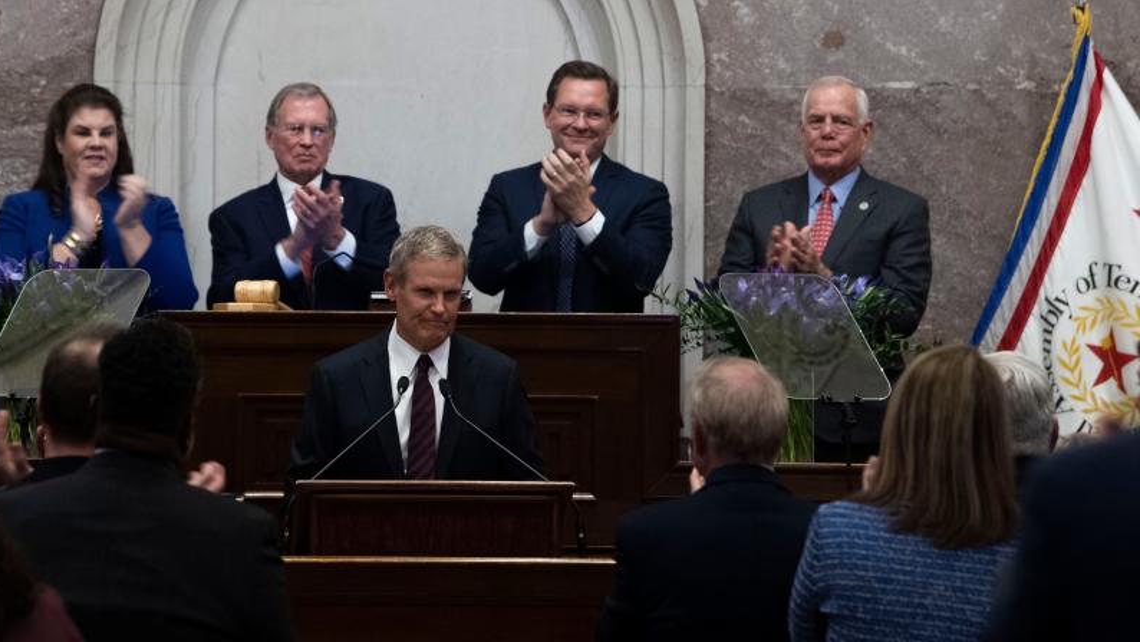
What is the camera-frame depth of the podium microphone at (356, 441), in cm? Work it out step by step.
Edges: (314, 480), (392, 411)
True span parallel to the image plane ≈ 26.1 cm
Apparent span = √((392 − 314)² + (480 − 411)²) = 104 px
Focal length ≈ 4400 px
Depth = focal length × true span ÷ apparent span = 4400 × 26.1 ÷ 104 = 1104.2 cm
